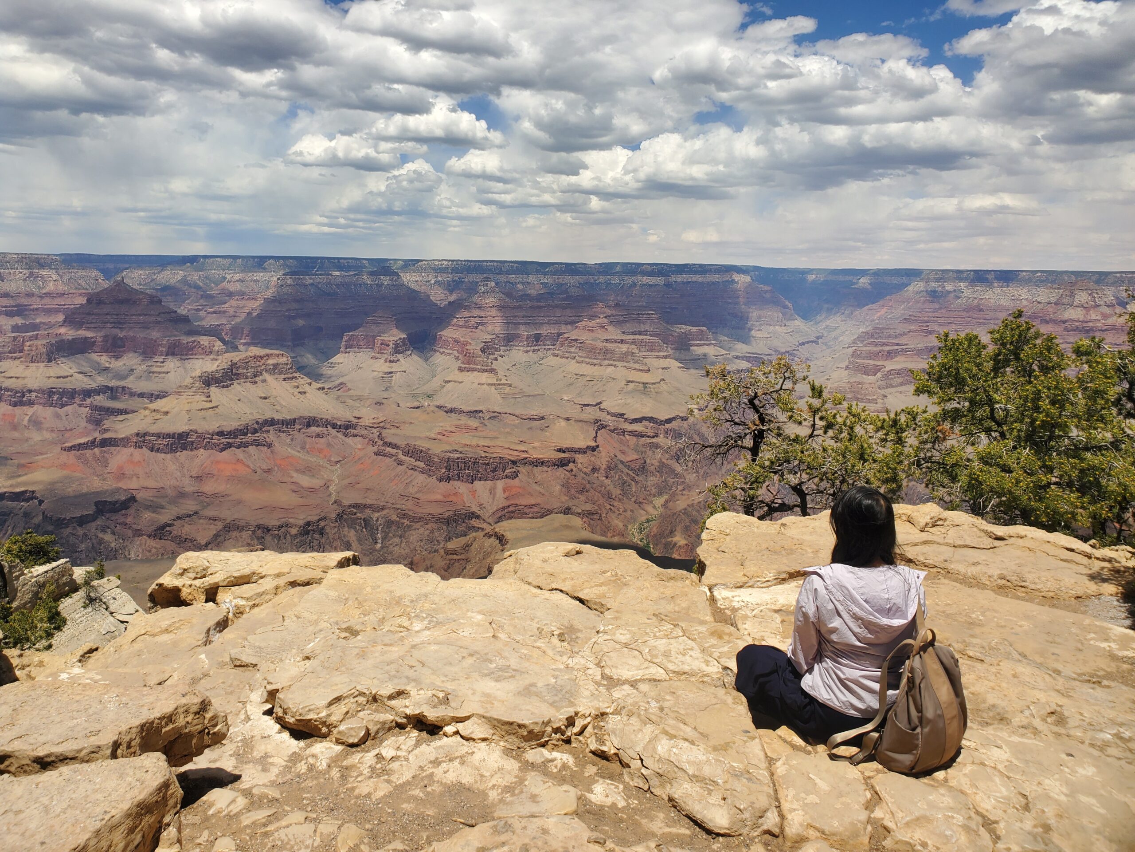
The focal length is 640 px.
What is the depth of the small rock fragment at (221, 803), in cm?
527.0
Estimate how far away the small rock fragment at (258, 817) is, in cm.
508.2
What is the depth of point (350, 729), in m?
6.184
